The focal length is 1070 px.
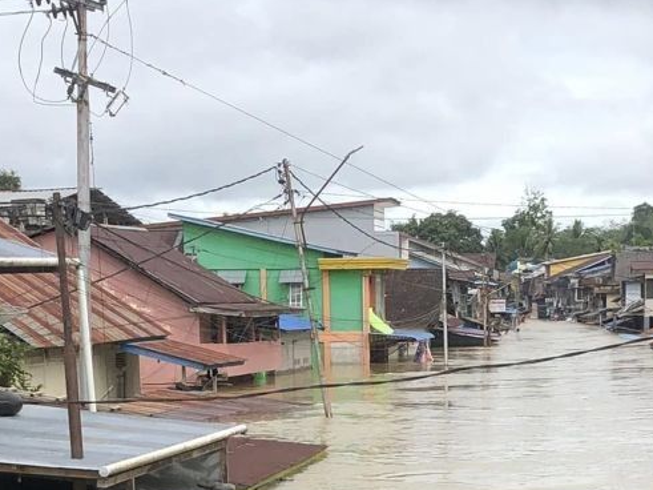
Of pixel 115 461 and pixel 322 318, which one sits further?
pixel 322 318

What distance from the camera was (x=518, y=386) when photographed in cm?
3465

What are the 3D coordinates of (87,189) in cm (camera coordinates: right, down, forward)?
(-398, -92, 1797)

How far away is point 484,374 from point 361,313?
17.0 ft

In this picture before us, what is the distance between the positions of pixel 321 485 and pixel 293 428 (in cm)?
751

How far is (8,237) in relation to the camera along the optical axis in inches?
852

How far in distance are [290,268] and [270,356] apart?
573 cm

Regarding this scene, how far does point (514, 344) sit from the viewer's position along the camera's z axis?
5685 centimetres

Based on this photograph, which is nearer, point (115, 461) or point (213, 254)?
point (115, 461)

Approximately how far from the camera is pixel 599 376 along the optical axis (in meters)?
37.7

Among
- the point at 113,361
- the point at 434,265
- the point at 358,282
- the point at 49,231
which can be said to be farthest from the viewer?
the point at 434,265

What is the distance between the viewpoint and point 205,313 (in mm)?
32387

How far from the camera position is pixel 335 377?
38.4 meters

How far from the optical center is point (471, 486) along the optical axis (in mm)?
16568

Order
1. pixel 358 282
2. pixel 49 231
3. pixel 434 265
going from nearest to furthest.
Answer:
pixel 49 231 < pixel 358 282 < pixel 434 265

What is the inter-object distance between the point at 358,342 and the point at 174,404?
56.1 ft

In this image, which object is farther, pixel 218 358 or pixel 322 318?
pixel 322 318

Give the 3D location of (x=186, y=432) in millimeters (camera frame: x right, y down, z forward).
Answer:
(-1858, 2492, 14338)

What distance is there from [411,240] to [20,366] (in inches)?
1565

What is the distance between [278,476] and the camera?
16827 mm

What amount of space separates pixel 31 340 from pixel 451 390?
55.0ft

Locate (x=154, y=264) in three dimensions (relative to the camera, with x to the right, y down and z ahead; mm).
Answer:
(-5269, 594, 33112)

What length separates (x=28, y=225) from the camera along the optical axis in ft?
101
